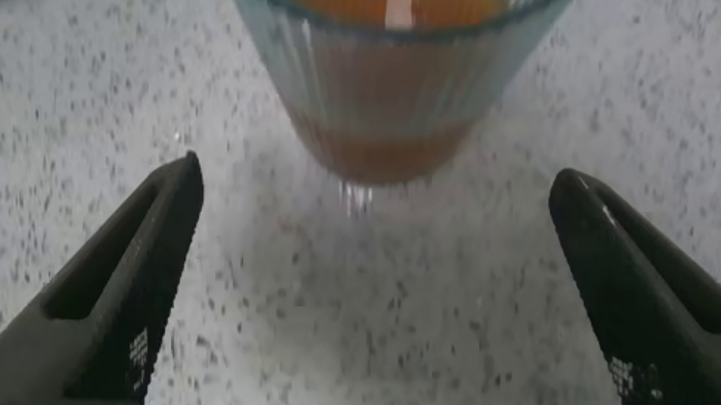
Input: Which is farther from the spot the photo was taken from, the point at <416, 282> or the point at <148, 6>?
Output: The point at <148, 6>
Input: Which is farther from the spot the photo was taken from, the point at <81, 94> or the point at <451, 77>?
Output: The point at <81, 94>
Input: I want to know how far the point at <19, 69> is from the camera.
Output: About 19.6cm
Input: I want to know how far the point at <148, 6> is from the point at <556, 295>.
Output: About 20.6cm
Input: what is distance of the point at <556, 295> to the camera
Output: About 17.5cm
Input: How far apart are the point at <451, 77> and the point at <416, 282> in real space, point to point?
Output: About 9.5cm
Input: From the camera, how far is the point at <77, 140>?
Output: About 18.8cm
